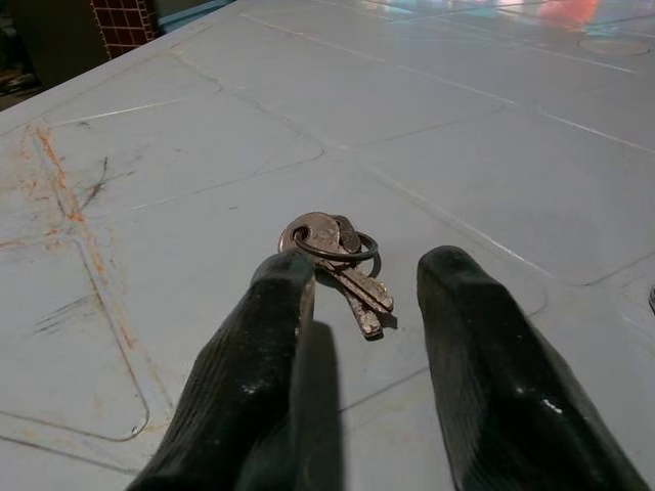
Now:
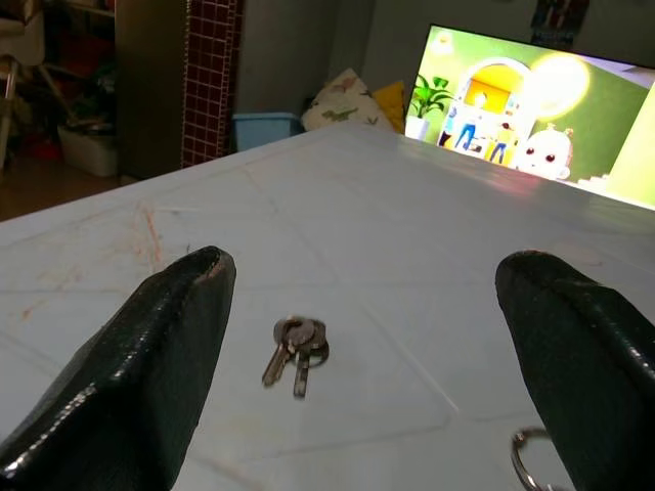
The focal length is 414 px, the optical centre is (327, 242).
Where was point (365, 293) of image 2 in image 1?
[368, 155]
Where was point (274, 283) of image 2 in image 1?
[238, 175]
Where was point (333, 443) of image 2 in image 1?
[384, 383]
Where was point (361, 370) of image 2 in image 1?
[395, 258]
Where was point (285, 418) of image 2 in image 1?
hidden
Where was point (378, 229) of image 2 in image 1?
[360, 78]
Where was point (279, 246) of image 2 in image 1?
[235, 127]
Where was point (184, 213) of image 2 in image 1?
[96, 120]
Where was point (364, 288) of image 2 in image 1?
[365, 150]
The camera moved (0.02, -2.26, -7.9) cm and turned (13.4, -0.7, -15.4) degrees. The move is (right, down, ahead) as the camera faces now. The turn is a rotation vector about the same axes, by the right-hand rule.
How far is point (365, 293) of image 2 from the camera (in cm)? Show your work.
Match in image 1: (368, 155)
Lens distortion: small
Corrected for the turn = (368, 155) rotated by (-13.4, 0.7, 15.4) degrees = (381, 266)
Disparity in y = 266 - 293 = -27 px
Pixels from centre = 266 - 242 = 24 px
Depth = (focal length * move down - pixels from centre * move ahead) / disparity = (414 * (-2.26) - 24 * (-7.9)) / (-27) = (-935.64 - (-189.6)) / (-27) = -746.04 / (-27) = 27.6 cm
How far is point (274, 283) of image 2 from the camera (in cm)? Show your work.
Match in image 1: (238, 175)
Lens distortion: small
Corrected for the turn = (238, 175) rotated by (-13.4, 0.7, 15.4) degrees = (252, 251)
Disparity in y = 251 - 283 = -32 px
Pixels from centre = 251 - 242 = 9 px
Depth = (focal length * move down - pixels from centre * move ahead) / disparity = (414 * (-2.26) - 9 * (-7.9)) / (-32) = (-935.64 - (-71.1)) / (-32) = -864.54 / (-32) = 27.0 cm
